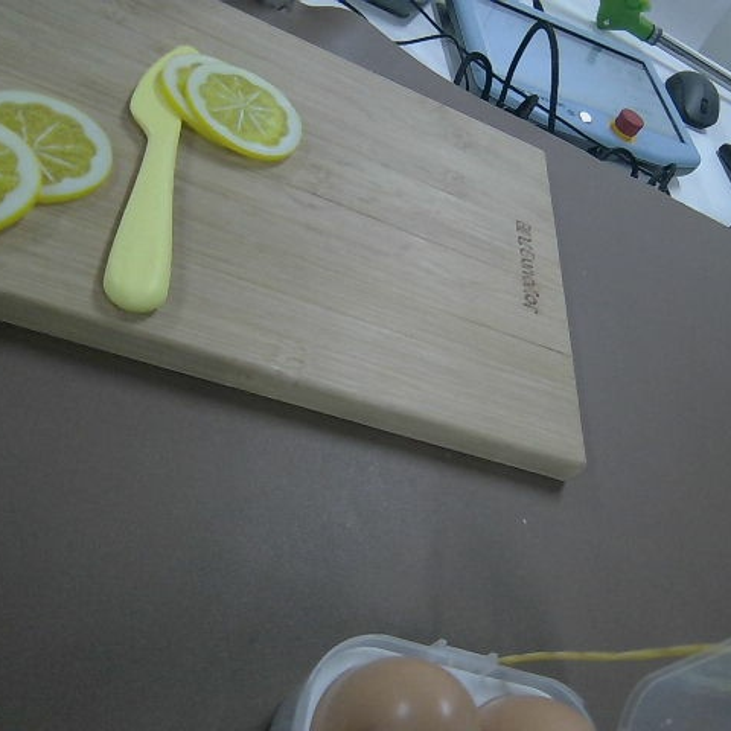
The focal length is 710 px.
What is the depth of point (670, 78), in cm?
97.2
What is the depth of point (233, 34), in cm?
38.1
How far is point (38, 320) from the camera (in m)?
0.247
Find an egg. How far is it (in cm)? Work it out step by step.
Pixel: (392, 693)
Endpoints: (323, 693), (468, 693)
Span in the image = 468 - 323 = 145 px
Actual span ≈ 4.0 cm
Distance = focal length · actual span / span in the image = 710 · 4.0 / 145 = 19.6 cm
